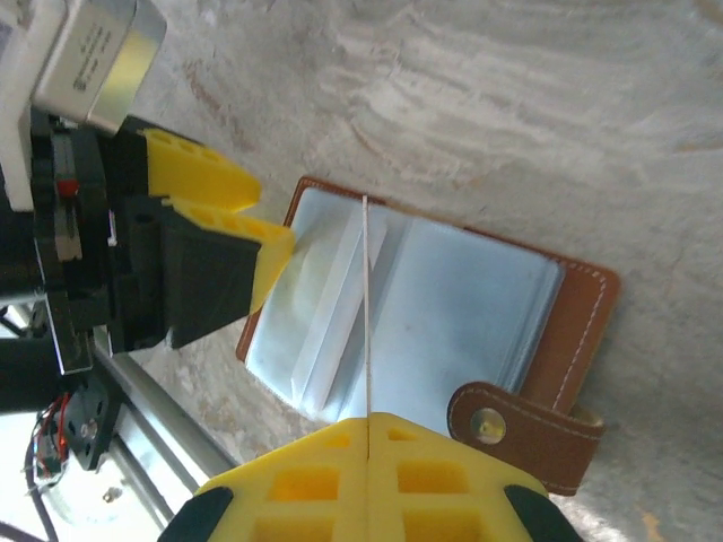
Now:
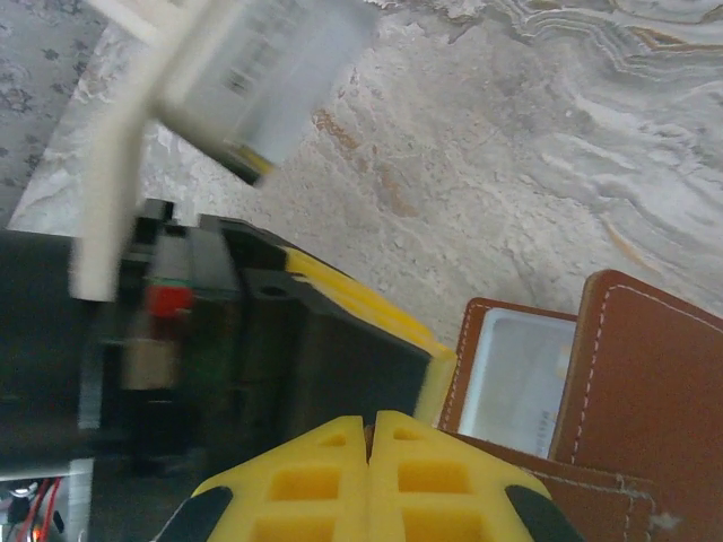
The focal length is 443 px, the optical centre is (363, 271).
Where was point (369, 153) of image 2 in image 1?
[226, 110]
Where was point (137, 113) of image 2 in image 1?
moved
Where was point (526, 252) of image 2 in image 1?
[312, 159]
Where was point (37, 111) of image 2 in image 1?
hidden
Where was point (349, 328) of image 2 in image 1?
moved
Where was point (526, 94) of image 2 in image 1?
[311, 40]
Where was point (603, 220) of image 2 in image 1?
[352, 124]
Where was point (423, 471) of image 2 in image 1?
on the gripper
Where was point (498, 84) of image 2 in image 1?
[295, 37]
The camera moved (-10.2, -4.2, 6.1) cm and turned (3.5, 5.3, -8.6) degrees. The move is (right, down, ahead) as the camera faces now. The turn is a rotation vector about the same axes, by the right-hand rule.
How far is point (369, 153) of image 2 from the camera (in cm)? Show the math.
Same point in image 1: (226, 110)
Lens distortion: small
Corrected for the turn = (226, 110) rotated by (-3.5, -5.3, 8.6) degrees = (208, 114)
Shift in x = 208 - 369 = -161 px
Pixels from centre = 208 - 363 = -155 px
Depth = (focal length × move right - pixels from centre × move ahead) / shift = (443 × (-10.2) - (-155) × 6.1) / (-161) = (-4518.6 - (-945.5)) / (-161) = -3573.1 / (-161) = 22.2 cm
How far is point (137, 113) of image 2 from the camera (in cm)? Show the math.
Same point in image 1: it moved, so can't triangulate
Depth by eye ≈ 8.2 cm
